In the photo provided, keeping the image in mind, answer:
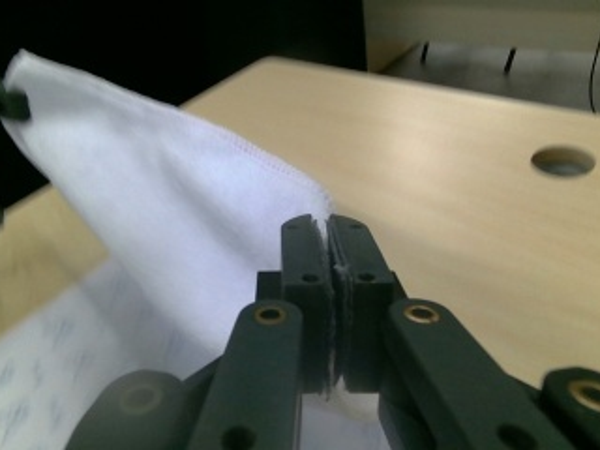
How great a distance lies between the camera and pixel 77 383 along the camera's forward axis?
330 mm

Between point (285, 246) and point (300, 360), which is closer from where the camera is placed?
point (300, 360)

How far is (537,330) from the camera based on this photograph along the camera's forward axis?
0.272 meters

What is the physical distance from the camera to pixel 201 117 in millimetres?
646

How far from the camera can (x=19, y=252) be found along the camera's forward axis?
19.52 inches

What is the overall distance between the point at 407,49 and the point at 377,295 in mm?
2328

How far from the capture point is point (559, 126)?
417mm

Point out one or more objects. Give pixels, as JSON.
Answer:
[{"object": "towel", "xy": [169, 216]}]

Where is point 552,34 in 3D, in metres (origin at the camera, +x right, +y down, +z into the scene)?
(0.784, -0.593, 1.290)

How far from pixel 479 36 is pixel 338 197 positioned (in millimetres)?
1335

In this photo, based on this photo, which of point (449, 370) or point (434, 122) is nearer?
point (449, 370)

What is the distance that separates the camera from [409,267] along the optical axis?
1.098ft

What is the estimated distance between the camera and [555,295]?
0.940 feet

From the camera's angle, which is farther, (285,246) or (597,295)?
(597,295)

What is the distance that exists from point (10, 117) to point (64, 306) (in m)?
0.203

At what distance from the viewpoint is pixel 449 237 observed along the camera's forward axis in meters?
0.348

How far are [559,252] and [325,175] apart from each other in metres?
0.231

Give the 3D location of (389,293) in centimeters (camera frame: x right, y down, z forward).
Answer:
(1.7, 1.3, 7.7)
